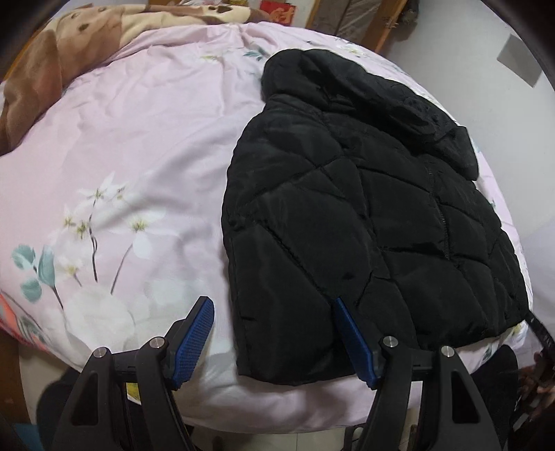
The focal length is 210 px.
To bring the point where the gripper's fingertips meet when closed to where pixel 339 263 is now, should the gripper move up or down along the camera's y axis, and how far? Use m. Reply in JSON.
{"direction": "up", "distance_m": 0.021}

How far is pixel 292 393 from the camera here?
118 millimetres

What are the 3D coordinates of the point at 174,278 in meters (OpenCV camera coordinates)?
(-0.066, 0.024, 0.127)

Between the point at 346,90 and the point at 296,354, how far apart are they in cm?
32.7

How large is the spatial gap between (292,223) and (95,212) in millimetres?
158

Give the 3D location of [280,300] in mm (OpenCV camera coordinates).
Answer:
(3, 29, 104)

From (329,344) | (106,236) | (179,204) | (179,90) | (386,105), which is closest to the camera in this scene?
(329,344)

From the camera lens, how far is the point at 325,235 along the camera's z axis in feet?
0.44

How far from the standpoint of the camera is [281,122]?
0.19 metres

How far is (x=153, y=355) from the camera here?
61mm

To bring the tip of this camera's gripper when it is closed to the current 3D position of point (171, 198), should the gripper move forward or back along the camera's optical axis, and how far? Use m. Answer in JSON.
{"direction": "forward", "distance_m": 0.025}

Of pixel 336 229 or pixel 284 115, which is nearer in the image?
pixel 336 229

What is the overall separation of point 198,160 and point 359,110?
23.5 centimetres

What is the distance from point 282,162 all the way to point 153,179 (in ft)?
0.35

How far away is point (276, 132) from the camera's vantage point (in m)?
0.18

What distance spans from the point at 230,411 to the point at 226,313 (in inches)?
2.74

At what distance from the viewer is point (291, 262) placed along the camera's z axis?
0.384ft

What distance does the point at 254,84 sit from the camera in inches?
10.99

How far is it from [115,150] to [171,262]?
6.74 inches

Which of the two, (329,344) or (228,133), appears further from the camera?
(228,133)

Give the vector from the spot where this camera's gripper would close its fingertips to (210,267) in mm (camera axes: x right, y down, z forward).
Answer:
(-44, -17, 11)

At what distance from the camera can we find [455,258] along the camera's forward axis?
7.05 inches

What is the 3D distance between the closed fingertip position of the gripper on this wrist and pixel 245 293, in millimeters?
30

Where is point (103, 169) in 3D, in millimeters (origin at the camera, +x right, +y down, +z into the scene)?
(-177, -75, 157)

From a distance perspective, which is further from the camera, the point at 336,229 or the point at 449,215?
the point at 449,215

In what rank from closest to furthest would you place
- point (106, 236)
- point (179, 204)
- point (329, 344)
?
point (329, 344) < point (106, 236) < point (179, 204)

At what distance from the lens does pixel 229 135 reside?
20.3 centimetres
